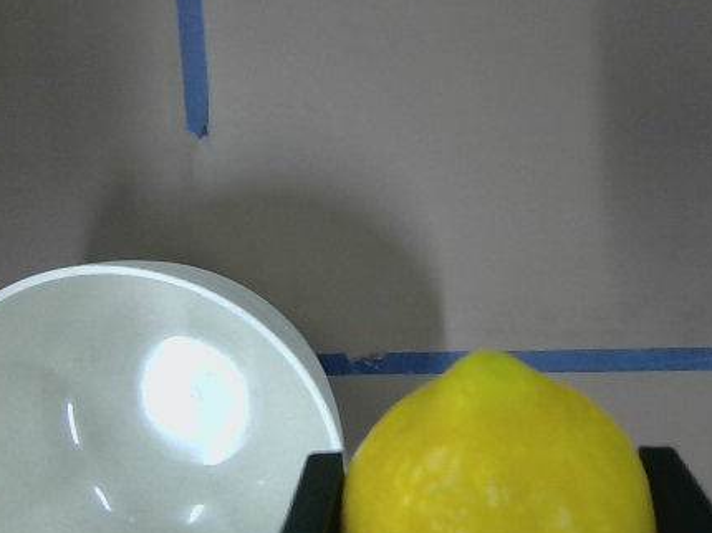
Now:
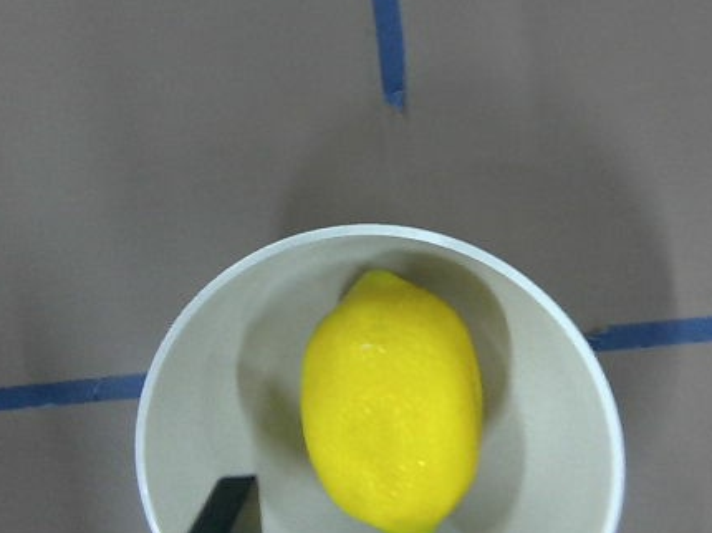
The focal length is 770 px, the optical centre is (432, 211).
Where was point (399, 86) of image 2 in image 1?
[203, 120]
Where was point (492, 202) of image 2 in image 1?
[284, 233]
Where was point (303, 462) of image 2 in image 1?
[95, 457]
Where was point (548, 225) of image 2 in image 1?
[335, 259]
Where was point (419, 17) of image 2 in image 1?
[223, 56]
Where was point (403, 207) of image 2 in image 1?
[201, 230]
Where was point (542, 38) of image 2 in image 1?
[336, 88]
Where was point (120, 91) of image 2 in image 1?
out of view
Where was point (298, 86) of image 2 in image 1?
[106, 109]
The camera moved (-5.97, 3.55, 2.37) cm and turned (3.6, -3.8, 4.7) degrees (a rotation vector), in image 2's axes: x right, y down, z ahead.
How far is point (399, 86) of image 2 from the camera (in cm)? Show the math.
Same point in image 1: (203, 120)
Lens distortion: small
Corrected for the turn = (203, 120) rotated by (-3.6, 3.8, -4.7) degrees = (254, 186)
Shift in x = 254 - 399 = -145 px
Pixels from centre = 254 - 432 = -178 px
Depth = (focal length * move right - pixels from centre * move ahead) / shift = (770 * (-5.97) - (-178) * 2.37) / (-145) = (-4596.9 - (-421.86)) / (-145) = -4175.04 / (-145) = 28.8 cm
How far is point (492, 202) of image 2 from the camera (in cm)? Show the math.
Same point in image 1: (284, 233)
Lens distortion: small
Corrected for the turn = (284, 233) rotated by (-3.6, 3.8, -4.7) degrees = (340, 291)
Shift in x = 340 - 492 = -152 px
Pixels from centre = 340 - 432 = -92 px
Depth = (focal length * move right - pixels from centre * move ahead) / shift = (770 * (-5.97) - (-92) * 2.37) / (-152) = (-4596.9 - (-218.04)) / (-152) = -4378.86 / (-152) = 28.8 cm
